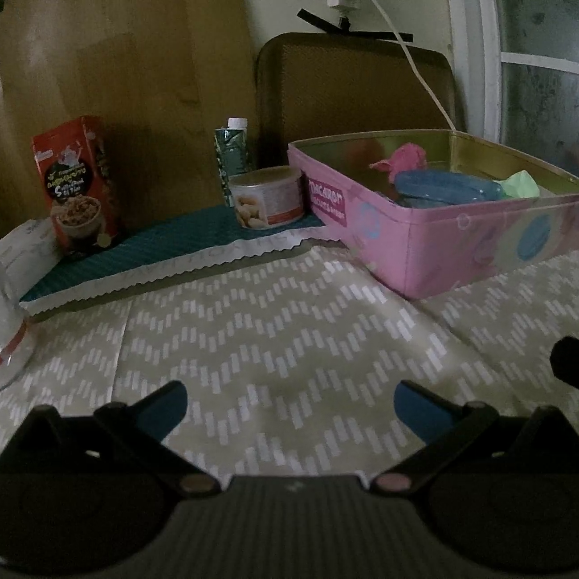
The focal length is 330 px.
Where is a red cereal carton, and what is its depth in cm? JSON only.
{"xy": [75, 182], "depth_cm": 32.8}
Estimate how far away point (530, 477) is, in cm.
4.9
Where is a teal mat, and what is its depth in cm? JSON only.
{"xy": [144, 247], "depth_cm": 36.2}
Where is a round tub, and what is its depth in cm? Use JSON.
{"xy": [268, 196], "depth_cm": 33.1}
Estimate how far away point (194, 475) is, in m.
0.061
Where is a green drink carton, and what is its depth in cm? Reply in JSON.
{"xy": [234, 153], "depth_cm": 41.4}
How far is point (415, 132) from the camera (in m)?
0.445
